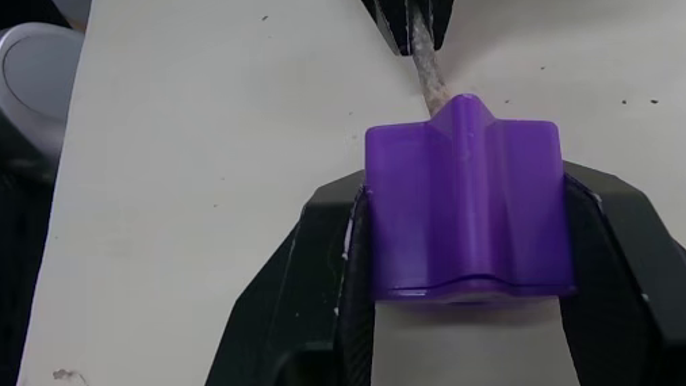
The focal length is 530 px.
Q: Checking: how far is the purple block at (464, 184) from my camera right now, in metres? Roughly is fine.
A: 0.07 metres.
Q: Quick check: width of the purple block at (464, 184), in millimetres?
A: 30 millimetres.
